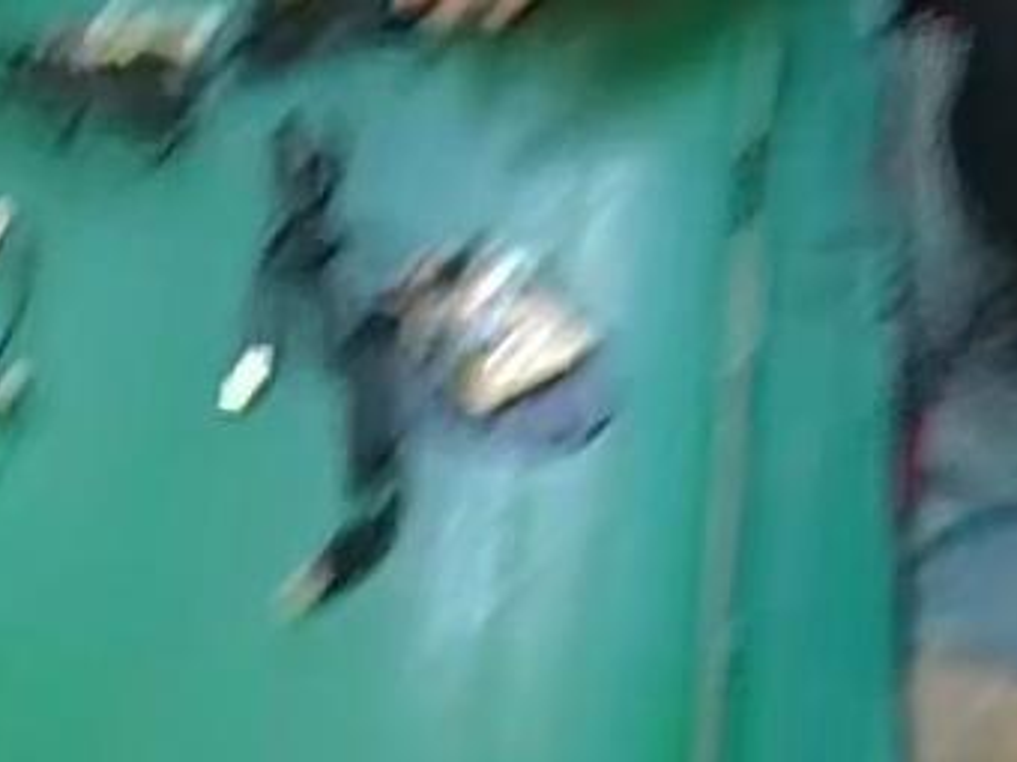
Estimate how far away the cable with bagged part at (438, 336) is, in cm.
65.9
